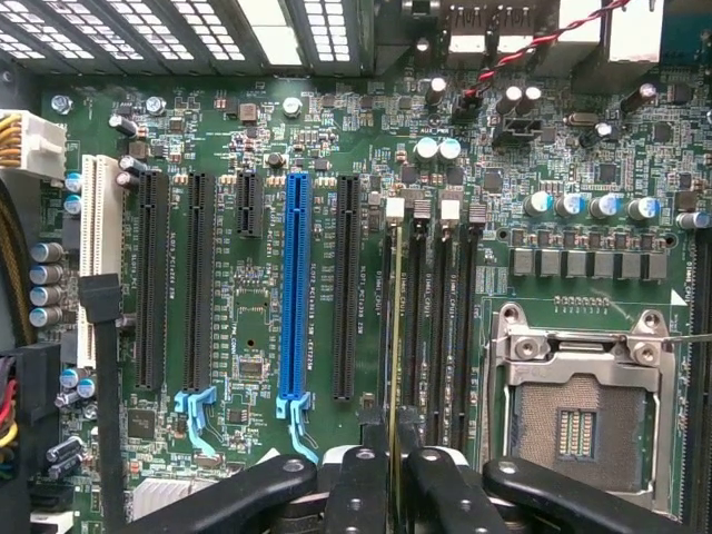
**Question:** what is distance of the surface at (112, 28) to the camera
(Unit: inches) Round it.
**Answer:** 6 inches

**Question:** Estimate how far from the lens the surface at (425, 300) is. (Unit: inches) Round it.
**Answer:** 7 inches

**Question:** What's the camera depth reading for the surface at (648, 406) (inches)? Round it.
**Answer:** 7 inches

**Question:** From where the camera is, is the surface at (504, 56) the more distant one compared to the surface at (528, 511)? True or false?
**Answer:** True

**Question:** Say whether the surface at (372, 51) is located less than 3 inches from the camera that shot this. True or false?
**Answer:** False

